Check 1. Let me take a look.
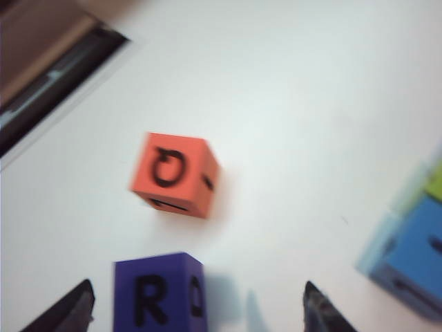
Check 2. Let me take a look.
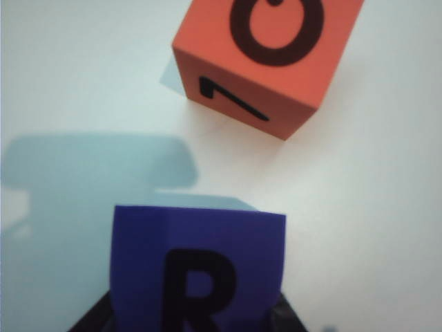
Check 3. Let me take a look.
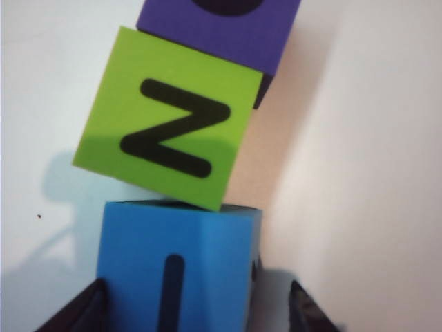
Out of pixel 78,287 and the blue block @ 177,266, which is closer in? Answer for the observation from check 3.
the blue block @ 177,266
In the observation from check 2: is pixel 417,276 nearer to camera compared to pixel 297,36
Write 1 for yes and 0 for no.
0
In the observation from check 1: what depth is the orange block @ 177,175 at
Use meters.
~0.23 meters
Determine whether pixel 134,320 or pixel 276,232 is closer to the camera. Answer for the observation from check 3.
pixel 134,320
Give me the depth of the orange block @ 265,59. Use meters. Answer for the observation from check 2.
~0.10 meters
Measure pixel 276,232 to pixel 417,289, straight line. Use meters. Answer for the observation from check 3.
~0.07 meters
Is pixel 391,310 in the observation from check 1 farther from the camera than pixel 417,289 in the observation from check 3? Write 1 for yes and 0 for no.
1
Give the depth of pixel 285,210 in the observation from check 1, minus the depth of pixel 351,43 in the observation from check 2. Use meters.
0.11 meters
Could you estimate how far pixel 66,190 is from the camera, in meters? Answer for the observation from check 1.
~0.31 meters
